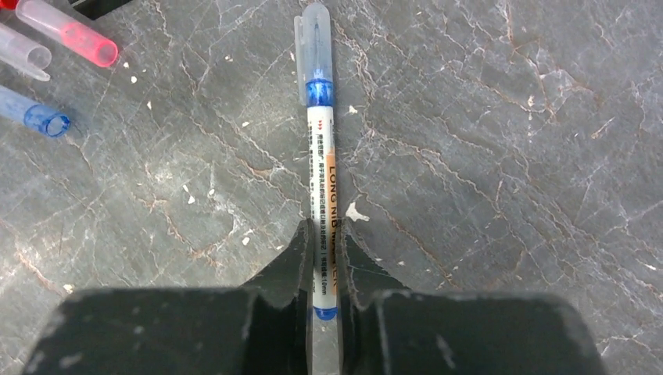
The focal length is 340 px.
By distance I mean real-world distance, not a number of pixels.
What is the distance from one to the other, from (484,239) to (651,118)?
8.9 cm

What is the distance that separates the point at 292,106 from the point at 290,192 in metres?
0.04

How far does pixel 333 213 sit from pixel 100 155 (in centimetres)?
11.2

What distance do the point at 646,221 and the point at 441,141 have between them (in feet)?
0.32

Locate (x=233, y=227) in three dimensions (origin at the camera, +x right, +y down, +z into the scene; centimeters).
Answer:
(-4.4, 1.8, 15.6)

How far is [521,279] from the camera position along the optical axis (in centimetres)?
15.3

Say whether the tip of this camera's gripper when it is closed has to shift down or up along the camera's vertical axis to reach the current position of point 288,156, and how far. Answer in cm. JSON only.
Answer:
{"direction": "up", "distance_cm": 3.1}

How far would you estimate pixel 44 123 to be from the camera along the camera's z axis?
0.14 meters

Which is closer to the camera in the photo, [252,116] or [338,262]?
[338,262]

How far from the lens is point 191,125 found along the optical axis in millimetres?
154

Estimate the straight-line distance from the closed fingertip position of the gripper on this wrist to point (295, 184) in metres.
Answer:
0.02

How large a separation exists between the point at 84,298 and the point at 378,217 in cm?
12.8

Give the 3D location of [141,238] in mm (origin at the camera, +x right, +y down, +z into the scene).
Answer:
(-89, 23, 158)

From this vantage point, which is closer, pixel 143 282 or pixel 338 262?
pixel 338 262

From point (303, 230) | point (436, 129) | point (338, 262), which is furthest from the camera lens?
point (436, 129)

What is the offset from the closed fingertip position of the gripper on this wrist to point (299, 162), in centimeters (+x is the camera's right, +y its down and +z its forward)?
(-1.2, -2.9, 0.3)

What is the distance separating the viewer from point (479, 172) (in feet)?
0.49

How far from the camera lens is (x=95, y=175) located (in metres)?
0.16

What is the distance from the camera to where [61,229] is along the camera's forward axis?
159 mm

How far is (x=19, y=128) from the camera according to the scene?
0.514 feet

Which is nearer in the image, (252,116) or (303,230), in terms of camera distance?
(303,230)

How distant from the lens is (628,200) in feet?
0.49

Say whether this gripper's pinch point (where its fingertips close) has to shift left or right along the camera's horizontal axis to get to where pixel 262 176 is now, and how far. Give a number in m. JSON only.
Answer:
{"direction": "left", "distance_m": 0.029}

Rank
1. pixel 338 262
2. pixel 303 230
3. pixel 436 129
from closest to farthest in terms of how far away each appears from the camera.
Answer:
pixel 338 262 < pixel 303 230 < pixel 436 129

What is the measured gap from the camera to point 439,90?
0.488 ft

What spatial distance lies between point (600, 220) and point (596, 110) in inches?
1.93

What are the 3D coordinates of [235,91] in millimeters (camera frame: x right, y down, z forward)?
(-42, -44, 152)
